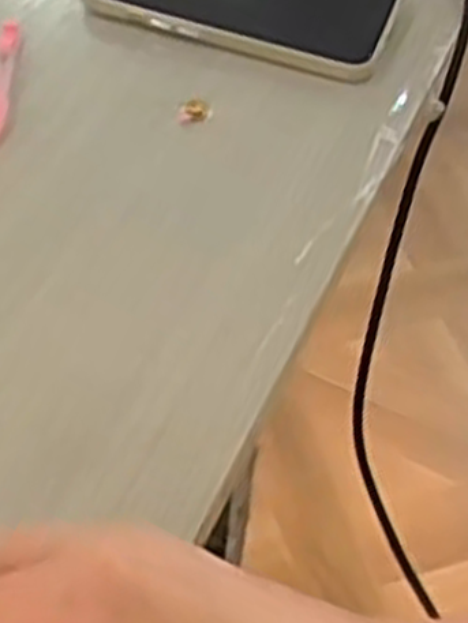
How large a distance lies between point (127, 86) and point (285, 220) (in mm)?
107

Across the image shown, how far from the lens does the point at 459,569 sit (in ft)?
3.840

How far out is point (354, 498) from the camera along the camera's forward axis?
1176 mm

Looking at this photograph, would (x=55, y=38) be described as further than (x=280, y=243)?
Yes

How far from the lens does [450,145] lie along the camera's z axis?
1476 millimetres

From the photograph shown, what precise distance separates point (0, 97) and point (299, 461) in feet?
2.530

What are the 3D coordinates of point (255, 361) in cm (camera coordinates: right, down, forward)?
(0.8, 1.7, 40.0)

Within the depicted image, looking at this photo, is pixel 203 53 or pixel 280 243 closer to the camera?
pixel 280 243

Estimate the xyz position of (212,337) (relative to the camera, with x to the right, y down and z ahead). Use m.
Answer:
(-0.008, 0.009, 0.403)

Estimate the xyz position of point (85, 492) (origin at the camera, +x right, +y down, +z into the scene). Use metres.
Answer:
(-0.049, 0.058, 0.372)

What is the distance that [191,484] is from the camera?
0.373m

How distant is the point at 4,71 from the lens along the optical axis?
1.590ft

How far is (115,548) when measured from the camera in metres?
0.291

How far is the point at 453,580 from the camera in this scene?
3.818 ft

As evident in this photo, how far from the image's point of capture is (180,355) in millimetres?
398

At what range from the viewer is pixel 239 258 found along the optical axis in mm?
428

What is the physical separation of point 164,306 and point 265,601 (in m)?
0.140

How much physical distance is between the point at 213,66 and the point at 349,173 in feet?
0.283

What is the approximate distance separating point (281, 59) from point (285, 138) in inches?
1.71

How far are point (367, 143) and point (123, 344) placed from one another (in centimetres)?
14.6
